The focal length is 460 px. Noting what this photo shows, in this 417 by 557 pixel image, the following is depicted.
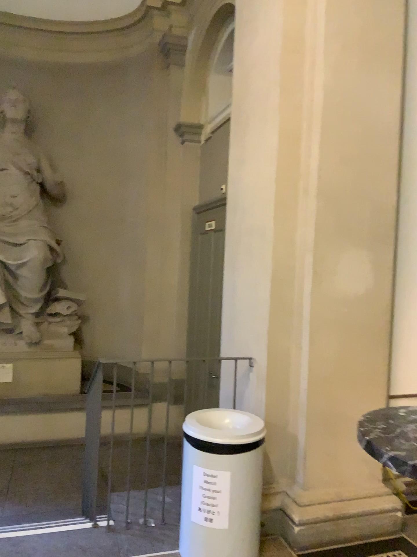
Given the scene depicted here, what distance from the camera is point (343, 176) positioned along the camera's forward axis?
2725 mm

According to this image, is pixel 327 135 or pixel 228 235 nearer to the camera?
pixel 327 135

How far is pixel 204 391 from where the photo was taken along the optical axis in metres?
4.69

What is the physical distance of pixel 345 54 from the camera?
106 inches

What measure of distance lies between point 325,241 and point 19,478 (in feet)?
11.7

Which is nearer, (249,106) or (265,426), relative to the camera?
(265,426)

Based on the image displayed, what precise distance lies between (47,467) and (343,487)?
10.1 ft

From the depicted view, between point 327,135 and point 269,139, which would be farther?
point 269,139

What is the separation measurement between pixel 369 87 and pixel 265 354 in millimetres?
1734

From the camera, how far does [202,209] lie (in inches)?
195

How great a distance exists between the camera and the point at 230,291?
134 inches

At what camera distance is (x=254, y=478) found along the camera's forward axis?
2441 mm

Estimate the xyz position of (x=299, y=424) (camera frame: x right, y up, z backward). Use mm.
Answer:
(540, -889, -2715)

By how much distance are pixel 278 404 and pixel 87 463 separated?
1.47 m

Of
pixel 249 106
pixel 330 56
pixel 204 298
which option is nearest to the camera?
pixel 330 56

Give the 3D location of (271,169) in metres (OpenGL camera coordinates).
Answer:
(0.39, 0.63, -2.86)

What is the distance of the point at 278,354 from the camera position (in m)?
2.86

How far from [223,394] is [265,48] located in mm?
2360

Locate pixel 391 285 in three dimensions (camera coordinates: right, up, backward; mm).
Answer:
(1152, -79, -2908)

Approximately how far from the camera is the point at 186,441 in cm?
248

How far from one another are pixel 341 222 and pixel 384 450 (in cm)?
172

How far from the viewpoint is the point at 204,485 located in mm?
2389

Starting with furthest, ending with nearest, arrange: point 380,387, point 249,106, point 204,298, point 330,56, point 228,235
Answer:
point 204,298
point 228,235
point 249,106
point 380,387
point 330,56
